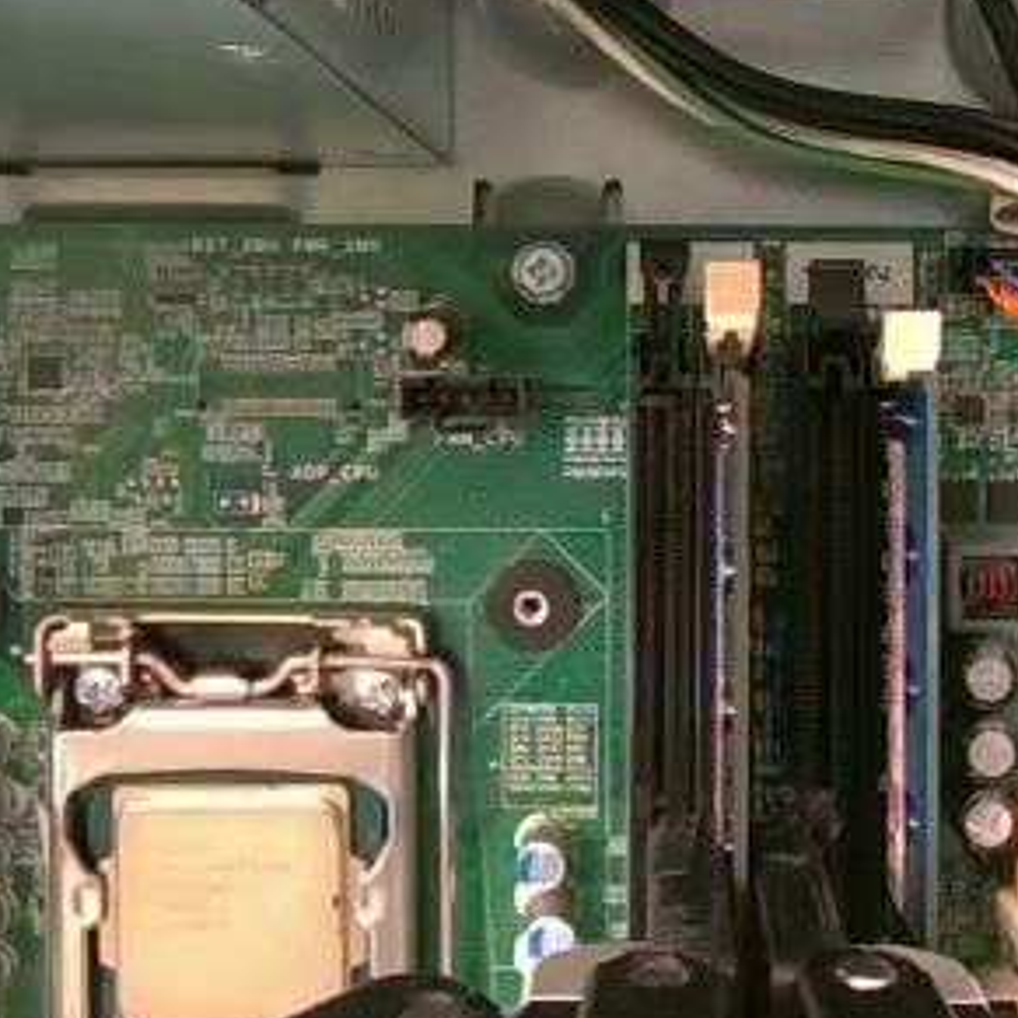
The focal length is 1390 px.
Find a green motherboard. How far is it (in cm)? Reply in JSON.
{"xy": [323, 463], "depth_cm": 18.0}
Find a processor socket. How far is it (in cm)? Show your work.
Location: (246, 872)
Opposite edges: (52, 868), (454, 851)
Span in the image = sqrt((454 - 52)^2 + (868 - 851)^2) = 402 px
True span ≈ 5.0 cm
Distance = focal length * true span / span in the image = 1390 * 5.0 / 402 = 17.3 cm
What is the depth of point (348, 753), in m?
0.174
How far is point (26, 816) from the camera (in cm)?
17.6
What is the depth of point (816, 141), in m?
0.177
